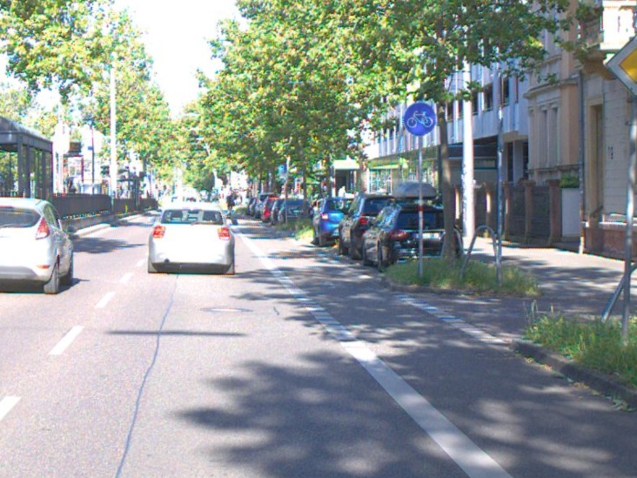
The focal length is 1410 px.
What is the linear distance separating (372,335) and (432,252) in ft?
35.6

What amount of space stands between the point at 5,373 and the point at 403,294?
11686mm

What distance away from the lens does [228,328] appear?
16.4 metres

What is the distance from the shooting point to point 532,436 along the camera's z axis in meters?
9.49

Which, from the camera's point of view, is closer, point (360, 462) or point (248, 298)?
point (360, 462)

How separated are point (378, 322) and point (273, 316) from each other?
1.39m

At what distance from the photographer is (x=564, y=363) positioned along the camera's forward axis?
44.0ft

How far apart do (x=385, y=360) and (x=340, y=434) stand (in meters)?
4.16

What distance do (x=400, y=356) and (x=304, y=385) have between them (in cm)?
233

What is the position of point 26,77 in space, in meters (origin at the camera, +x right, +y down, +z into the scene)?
(-12.11, -6.38, 57.66)

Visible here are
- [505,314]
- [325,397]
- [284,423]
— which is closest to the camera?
[284,423]

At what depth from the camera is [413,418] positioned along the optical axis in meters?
10.1

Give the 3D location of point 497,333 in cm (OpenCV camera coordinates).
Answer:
(209, 106, 1673)

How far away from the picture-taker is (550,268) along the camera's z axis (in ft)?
93.6

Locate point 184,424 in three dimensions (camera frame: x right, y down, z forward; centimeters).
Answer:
(-91, 120, 955)

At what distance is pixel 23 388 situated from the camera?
36.8ft

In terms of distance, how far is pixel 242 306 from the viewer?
19337 mm

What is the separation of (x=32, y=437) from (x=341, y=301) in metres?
11.9

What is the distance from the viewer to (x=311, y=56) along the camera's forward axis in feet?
138

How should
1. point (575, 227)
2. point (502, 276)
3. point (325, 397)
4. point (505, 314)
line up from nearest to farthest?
point (325, 397)
point (505, 314)
point (502, 276)
point (575, 227)

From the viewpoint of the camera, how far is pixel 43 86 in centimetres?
5924

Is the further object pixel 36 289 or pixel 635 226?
pixel 635 226

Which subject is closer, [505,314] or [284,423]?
[284,423]
